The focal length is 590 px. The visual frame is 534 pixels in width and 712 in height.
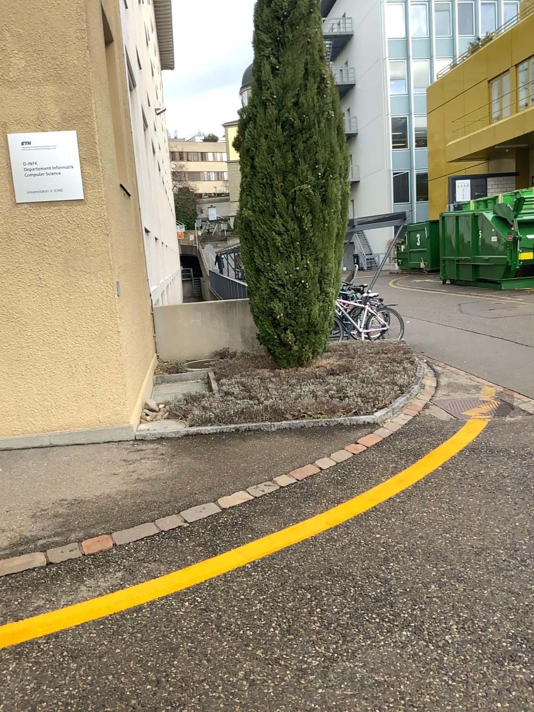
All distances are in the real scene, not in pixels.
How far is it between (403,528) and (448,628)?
0.86 meters

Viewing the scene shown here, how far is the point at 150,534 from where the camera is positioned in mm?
3289

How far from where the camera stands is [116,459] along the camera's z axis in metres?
4.43

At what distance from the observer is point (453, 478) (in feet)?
12.7

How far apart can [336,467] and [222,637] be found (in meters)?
1.94

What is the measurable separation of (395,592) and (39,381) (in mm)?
3258

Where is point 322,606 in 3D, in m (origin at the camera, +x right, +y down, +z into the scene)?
(0.25, 1.13, 2.58)

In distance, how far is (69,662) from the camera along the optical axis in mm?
2281

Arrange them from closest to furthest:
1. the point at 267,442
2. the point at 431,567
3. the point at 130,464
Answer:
1. the point at 431,567
2. the point at 130,464
3. the point at 267,442

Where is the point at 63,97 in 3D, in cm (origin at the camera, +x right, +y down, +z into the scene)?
(-153, -190, 448)

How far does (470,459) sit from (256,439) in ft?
5.39

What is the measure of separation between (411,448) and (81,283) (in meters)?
2.86

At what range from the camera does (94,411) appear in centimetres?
482

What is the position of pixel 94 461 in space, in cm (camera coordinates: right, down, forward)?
(-127, 84, 437)

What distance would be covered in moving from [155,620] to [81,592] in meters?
0.44

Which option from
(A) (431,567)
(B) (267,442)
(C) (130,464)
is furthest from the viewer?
(B) (267,442)

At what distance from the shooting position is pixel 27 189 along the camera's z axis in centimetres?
448

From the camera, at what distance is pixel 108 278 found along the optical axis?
472cm

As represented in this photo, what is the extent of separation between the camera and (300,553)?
9.98 feet

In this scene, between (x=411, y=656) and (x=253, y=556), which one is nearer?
(x=411, y=656)

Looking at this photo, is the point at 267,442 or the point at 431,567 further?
the point at 267,442

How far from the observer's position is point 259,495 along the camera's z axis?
3.78m

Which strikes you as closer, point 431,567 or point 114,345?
point 431,567
